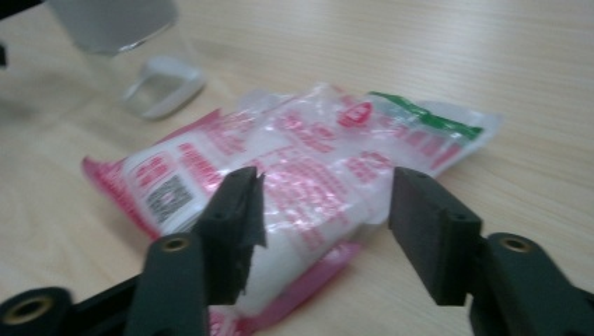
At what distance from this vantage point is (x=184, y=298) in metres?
0.052

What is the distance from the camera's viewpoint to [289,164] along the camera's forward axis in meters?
0.173

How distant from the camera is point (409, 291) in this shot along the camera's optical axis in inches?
6.11

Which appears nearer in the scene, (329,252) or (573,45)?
(329,252)

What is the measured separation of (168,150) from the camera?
179mm

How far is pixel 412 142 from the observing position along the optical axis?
187mm

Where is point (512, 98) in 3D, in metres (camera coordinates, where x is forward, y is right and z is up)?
(0.245, 0.174, 0.056)

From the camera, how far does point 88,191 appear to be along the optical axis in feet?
0.724

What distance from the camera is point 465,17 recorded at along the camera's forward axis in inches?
13.42

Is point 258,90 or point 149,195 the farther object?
point 258,90

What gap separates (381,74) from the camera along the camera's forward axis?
0.927ft

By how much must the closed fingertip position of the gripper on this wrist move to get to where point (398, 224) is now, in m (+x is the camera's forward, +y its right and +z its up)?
(-0.018, 0.023, -0.011)

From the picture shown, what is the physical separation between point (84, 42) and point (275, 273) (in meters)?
0.217

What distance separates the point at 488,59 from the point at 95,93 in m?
0.385

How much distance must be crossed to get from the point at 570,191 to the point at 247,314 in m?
0.203

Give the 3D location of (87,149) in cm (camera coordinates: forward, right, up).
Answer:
(25.1, -17.4, 1.5)

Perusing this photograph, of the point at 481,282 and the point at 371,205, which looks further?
the point at 371,205

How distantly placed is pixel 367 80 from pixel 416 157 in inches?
4.84

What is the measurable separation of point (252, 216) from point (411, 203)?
0.046 m

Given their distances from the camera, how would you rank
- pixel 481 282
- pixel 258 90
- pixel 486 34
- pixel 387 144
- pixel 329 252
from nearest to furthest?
pixel 481 282, pixel 329 252, pixel 387 144, pixel 258 90, pixel 486 34

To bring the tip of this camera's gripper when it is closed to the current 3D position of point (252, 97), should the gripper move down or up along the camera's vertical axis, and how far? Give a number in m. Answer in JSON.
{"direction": "up", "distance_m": 0.070}

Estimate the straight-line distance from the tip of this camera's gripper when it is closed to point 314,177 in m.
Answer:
0.054

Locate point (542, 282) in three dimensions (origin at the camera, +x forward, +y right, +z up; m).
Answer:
(0.055, 0.045, -0.021)

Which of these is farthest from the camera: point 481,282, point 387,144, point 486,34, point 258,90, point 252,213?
point 486,34

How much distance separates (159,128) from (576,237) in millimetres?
297

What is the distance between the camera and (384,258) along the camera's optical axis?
16.8cm

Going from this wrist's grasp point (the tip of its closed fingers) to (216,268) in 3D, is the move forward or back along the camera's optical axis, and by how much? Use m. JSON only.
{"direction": "back", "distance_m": 0.041}
